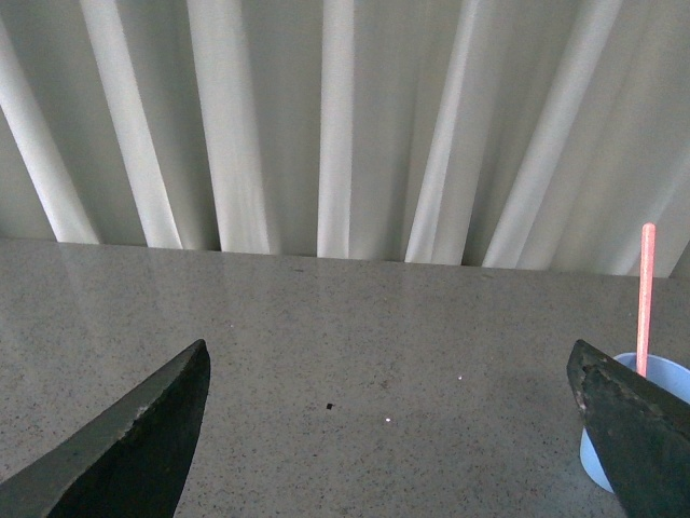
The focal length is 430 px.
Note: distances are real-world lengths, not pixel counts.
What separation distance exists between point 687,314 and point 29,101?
0.908m

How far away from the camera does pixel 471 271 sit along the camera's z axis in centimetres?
64.3

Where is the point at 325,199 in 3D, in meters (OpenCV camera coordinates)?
(-0.028, -0.094, 0.613)

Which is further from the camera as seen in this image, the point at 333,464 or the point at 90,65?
the point at 90,65

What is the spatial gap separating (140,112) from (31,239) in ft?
1.120

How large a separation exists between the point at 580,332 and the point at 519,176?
214 mm

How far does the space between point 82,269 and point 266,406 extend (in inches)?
15.43

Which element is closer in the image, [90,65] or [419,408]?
[419,408]

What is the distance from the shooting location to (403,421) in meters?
0.415

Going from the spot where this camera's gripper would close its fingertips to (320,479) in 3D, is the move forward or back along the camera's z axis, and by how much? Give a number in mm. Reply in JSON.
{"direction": "forward", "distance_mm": 262}

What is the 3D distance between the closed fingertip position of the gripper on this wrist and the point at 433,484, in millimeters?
314

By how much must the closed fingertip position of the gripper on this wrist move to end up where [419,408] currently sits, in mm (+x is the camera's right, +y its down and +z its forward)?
(66, 121, 326)

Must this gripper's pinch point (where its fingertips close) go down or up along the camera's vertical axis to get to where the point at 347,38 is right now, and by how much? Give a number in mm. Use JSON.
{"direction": "up", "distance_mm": 275}

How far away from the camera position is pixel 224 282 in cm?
60.7

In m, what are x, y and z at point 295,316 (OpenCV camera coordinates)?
(-0.061, 0.065, 0.545)

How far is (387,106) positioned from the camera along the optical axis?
0.543m

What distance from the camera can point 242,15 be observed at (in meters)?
0.482

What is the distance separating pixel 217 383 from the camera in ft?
1.476

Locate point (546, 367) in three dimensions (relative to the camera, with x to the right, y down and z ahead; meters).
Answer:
(0.225, 0.114, 0.478)

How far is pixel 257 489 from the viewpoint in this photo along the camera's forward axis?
0.355m

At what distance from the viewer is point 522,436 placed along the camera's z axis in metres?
0.402

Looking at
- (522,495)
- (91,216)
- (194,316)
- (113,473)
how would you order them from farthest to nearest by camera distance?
(91,216) > (194,316) > (522,495) > (113,473)

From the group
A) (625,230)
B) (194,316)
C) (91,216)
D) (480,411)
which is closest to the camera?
(480,411)

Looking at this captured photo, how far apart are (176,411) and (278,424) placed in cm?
35.1

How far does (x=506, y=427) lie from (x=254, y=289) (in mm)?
355

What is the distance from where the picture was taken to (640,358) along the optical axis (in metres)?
0.319
